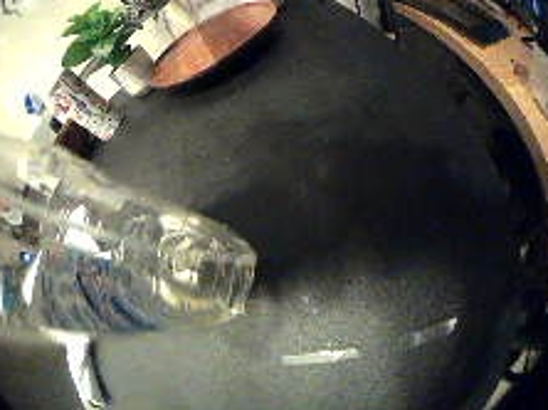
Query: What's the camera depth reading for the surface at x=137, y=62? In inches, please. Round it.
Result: I'd say 9 in.
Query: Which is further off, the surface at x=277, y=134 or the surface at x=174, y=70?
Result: The surface at x=174, y=70 is the farther one.
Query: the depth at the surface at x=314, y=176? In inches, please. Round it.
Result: The camera is 6 in from the surface at x=314, y=176.
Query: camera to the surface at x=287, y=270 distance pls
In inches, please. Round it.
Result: The depth is 5 in.
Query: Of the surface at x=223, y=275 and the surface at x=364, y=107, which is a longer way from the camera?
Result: The surface at x=364, y=107 is further away.
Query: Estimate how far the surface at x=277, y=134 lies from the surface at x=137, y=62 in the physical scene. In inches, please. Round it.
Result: It comes to 13 in.
